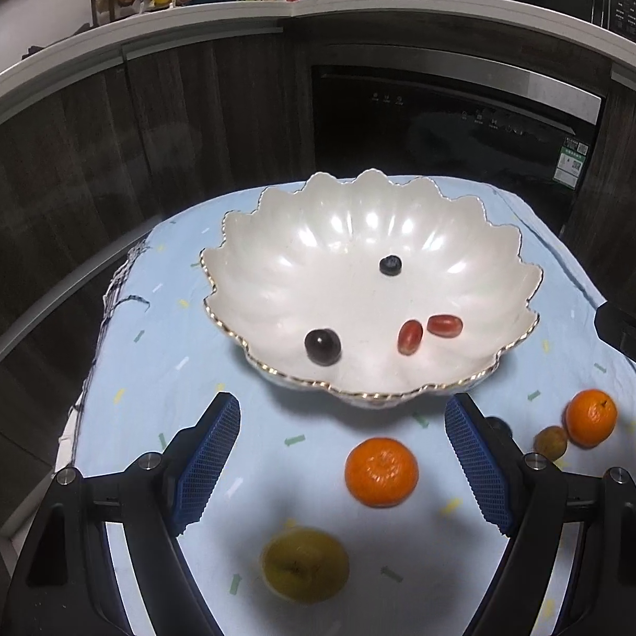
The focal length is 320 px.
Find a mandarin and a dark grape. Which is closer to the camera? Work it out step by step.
Mandarin: at (381, 473), depth ≈ 16.3 cm
Dark grape: at (323, 346), depth ≈ 23.1 cm
Depths: 16.3 < 23.1
Closer: mandarin
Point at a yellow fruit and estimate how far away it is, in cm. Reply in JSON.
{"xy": [305, 566], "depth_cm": 11.9}
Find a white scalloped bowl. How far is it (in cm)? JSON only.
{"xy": [294, 250], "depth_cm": 32.8}
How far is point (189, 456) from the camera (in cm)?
7.2
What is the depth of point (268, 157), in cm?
67.0
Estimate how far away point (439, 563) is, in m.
0.15
